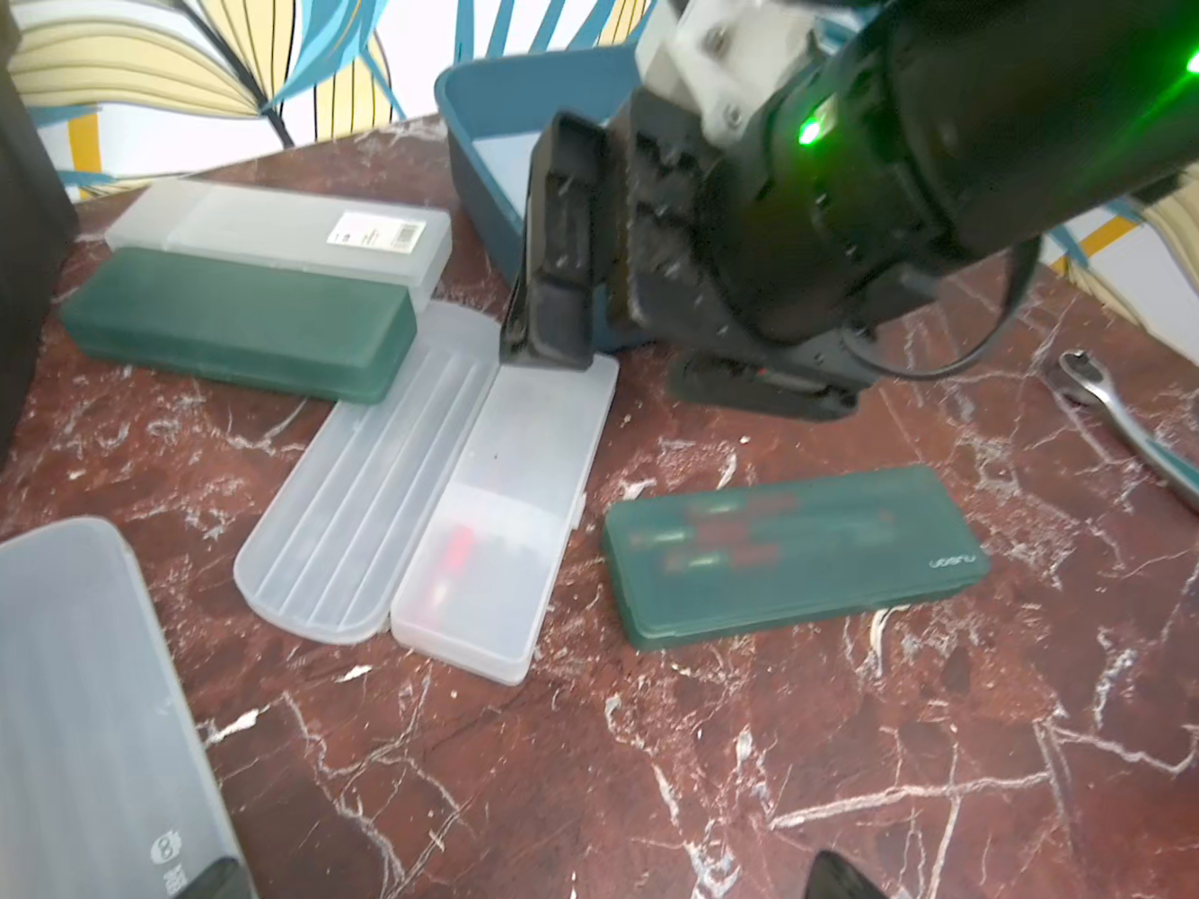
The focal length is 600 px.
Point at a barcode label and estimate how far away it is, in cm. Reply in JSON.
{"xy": [361, 230], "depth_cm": 38.5}
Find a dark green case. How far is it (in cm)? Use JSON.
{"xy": [289, 330], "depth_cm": 33.6}
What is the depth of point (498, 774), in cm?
27.0
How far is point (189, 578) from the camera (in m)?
0.304
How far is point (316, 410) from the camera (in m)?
0.365
